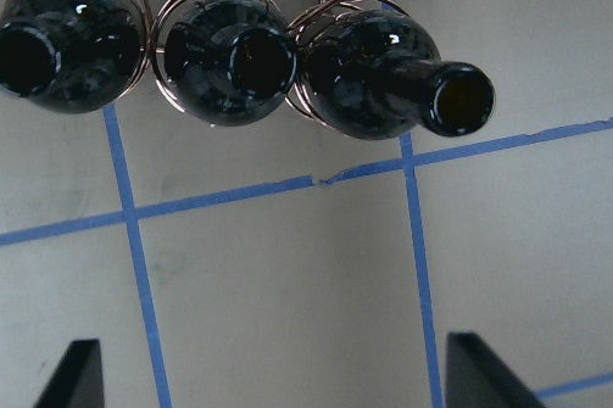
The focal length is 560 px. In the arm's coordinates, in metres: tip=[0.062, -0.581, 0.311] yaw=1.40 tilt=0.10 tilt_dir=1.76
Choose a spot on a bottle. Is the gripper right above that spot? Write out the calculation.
Bottle: pixel (375, 79)
Going straight down, the gripper lands at: (210, 190)
Error right in the image ≈ 0.070 m
Error up in the image ≈ 0.080 m
Image right, in the arm's axes = (cos(yaw), sin(yaw)) = (cos(1.40), sin(1.40)) = (0.170, 0.985)
Image up, in the arm's axes = (-sin(yaw), cos(yaw)) = (-0.985, 0.170)
Move = error right × image right + error up × image up = 0.070 × (0.170, 0.985) + 0.080 × (-0.985, 0.170) = (-0.067, 0.083) m
Target = tip + move = (0.062, -0.581) + (-0.067, 0.083) = (-0.005, -0.498) m
Length of the move = √((-0.067)² + 0.083²) = 0.107 m
Lined up (within 0.02 m)? 0.107 ≥ 0.02, so no
